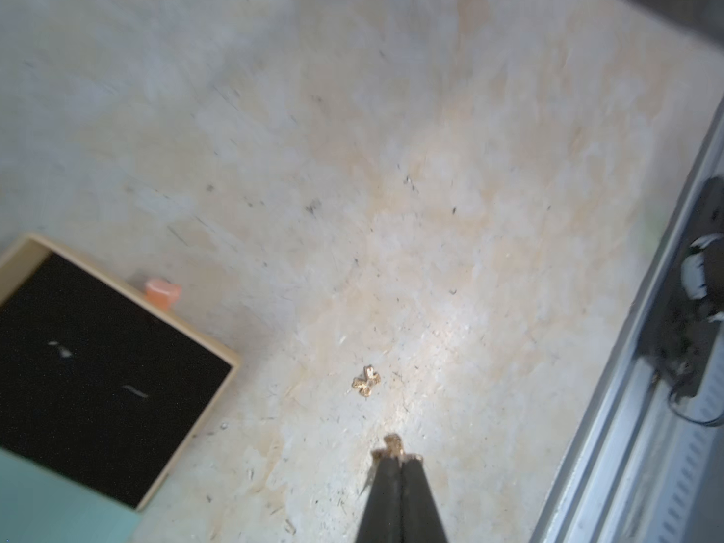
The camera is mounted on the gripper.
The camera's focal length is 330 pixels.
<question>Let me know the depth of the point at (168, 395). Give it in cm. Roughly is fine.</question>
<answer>14 cm</answer>
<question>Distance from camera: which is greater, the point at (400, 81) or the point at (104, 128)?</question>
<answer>the point at (400, 81)</answer>
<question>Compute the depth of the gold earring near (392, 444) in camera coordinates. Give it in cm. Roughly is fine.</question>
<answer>18 cm</answer>
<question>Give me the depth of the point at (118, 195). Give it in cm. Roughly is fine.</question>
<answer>17 cm</answer>
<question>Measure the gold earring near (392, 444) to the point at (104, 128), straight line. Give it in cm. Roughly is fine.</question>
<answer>21 cm</answer>
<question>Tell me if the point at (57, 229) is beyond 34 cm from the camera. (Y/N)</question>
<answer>N</answer>
